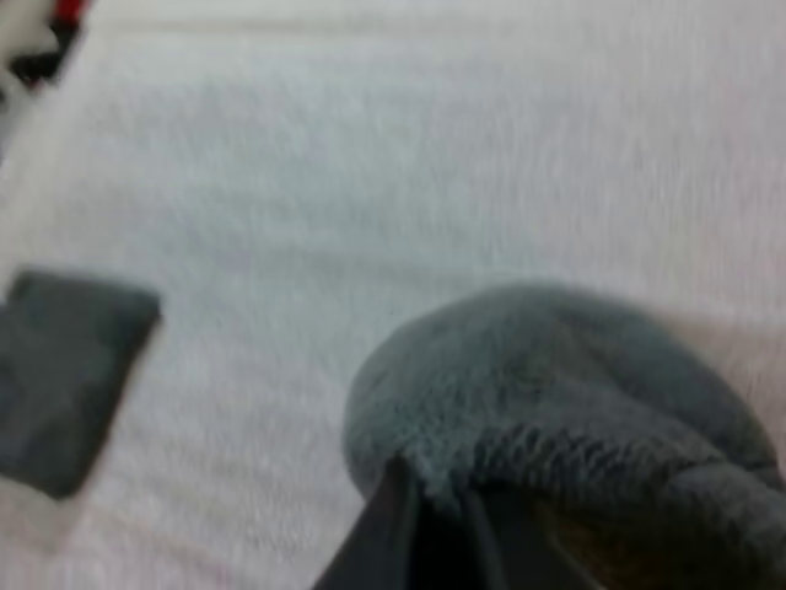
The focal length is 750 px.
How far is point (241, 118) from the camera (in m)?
0.562
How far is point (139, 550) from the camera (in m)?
0.475
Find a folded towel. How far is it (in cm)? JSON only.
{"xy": [68, 376], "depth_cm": 49.5}
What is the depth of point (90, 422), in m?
0.492
